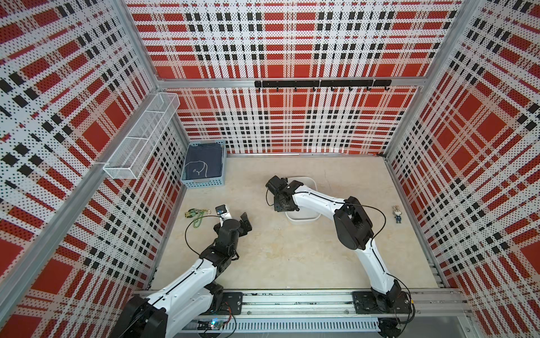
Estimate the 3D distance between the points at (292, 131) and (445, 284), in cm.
97.8
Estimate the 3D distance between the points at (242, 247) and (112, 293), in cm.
44.5
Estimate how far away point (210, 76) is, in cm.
91.0
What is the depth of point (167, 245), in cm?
89.5
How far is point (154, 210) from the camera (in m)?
0.916
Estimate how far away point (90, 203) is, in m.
0.610
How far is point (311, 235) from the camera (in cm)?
92.6
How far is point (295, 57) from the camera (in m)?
0.854
